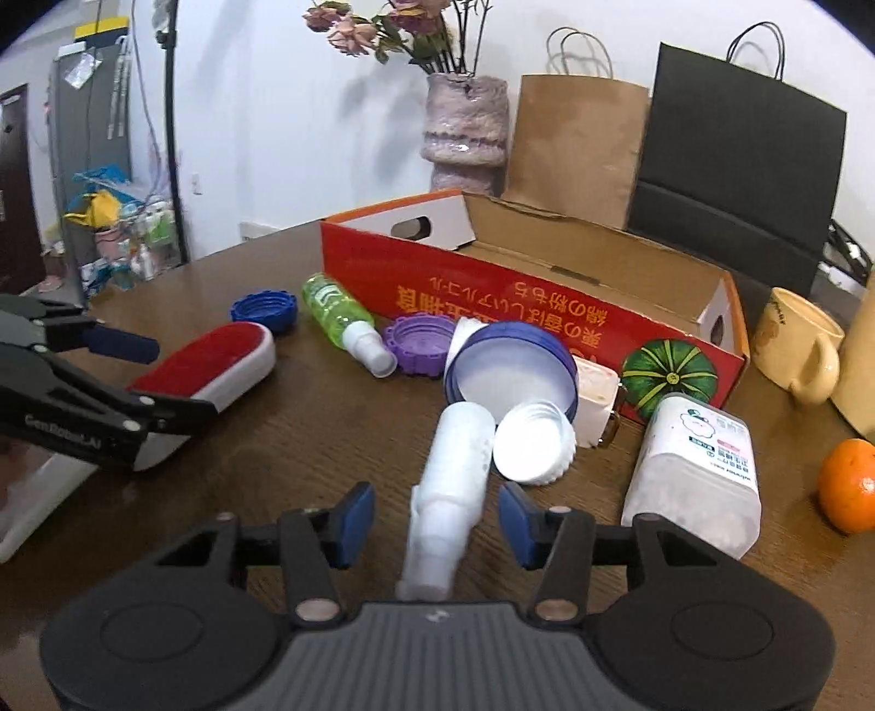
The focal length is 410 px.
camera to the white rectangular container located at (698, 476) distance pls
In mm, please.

154

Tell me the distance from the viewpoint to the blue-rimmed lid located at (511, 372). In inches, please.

7.7

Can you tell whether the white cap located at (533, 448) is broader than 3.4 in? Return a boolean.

false

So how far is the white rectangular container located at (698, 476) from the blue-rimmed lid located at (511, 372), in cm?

10.3

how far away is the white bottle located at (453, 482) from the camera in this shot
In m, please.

0.155

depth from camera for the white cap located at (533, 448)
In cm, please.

18.4

